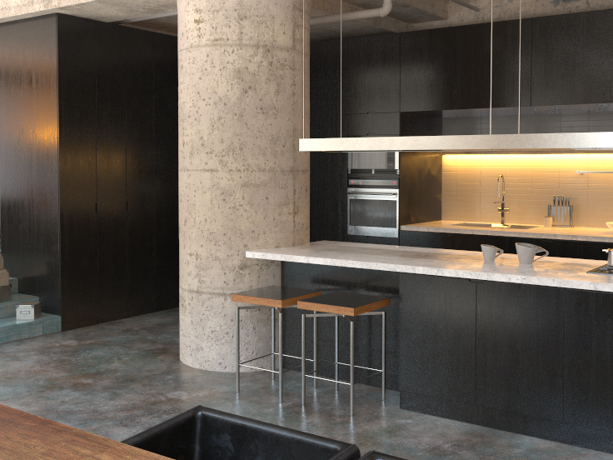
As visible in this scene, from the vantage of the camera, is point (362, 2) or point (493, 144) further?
point (362, 2)

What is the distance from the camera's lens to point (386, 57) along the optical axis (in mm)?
7870

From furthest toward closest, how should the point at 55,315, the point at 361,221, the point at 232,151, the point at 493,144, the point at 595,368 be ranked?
the point at 361,221, the point at 55,315, the point at 232,151, the point at 493,144, the point at 595,368

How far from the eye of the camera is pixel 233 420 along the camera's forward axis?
8.38ft

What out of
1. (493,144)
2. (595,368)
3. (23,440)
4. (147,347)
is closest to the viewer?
(23,440)

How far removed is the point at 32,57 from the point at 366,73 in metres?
3.40

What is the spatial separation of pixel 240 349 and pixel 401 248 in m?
1.47

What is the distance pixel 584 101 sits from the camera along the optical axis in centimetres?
664

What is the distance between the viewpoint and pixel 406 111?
25.5 ft

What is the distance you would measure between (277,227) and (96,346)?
2.12 meters

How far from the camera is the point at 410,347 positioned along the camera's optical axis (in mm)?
4780

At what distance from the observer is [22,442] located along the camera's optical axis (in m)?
2.31

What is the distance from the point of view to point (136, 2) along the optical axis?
653 centimetres

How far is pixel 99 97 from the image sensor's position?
7.43 m

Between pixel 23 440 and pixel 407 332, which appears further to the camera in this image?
pixel 407 332

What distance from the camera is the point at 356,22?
7946mm

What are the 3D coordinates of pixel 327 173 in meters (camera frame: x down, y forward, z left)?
(-0.65, 8.46, -0.24)

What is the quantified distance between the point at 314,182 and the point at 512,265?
4.12m

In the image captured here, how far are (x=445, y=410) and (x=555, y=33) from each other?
3.92 meters

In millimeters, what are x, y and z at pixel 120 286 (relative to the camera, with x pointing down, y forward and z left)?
(575, 7779, 1912)

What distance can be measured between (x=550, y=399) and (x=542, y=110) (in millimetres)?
4020

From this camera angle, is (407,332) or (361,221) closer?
(407,332)

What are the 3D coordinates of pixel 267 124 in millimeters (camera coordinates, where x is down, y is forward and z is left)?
(-810, 5673, 296)
